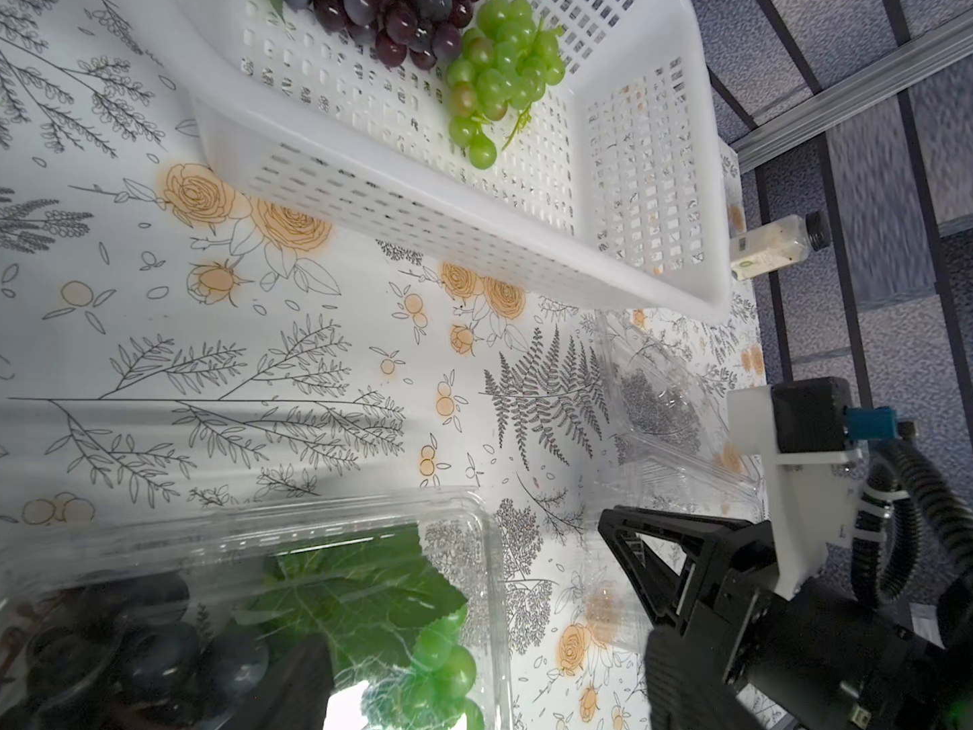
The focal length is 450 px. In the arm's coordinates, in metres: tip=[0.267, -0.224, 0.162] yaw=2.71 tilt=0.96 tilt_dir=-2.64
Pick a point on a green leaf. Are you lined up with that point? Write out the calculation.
Green leaf: pixel (361, 593)
Going straight down, the gripper lands at: (309, 592)
Gap right in the picture ≈ 0.018 m
Gap up in the picture ≈ -0.001 m
Picture right, in the arm's axes = (cos(yaw), sin(yaw)) = (cos(2.71), sin(2.71)) = (-0.908, 0.418)
Picture up, in the arm's axes = (-sin(yaw), cos(yaw)) = (-0.418, -0.908)
Move = gap right × picture right + gap up × picture up = 0.018 × (-0.908, 0.418) + (-0.001) × (-0.418, -0.908) = (-0.016, 0.008) m
Target = tip + move = (0.267, -0.224) + (-0.016, 0.008) = (0.251, -0.216) m
Distance to move = √((-0.016)² + 0.008²) = 0.018 m
Lined up (within 0.02 m)? 0.018 < 0.02, so yes
